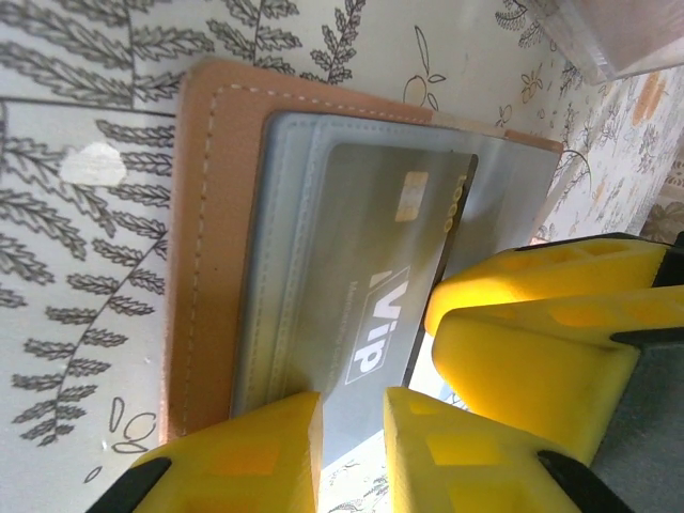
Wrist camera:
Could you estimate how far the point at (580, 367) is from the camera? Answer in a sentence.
Measured from the camera, the point at (580, 367) is 7.4 cm away.
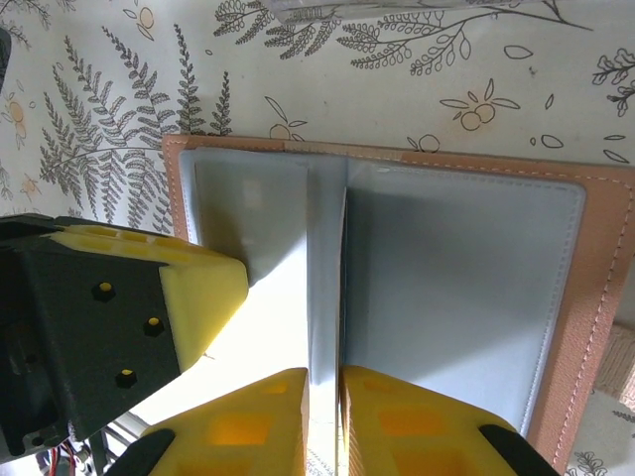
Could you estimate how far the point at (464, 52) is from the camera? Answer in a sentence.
Measured from the camera, the point at (464, 52) is 10.0 cm away.
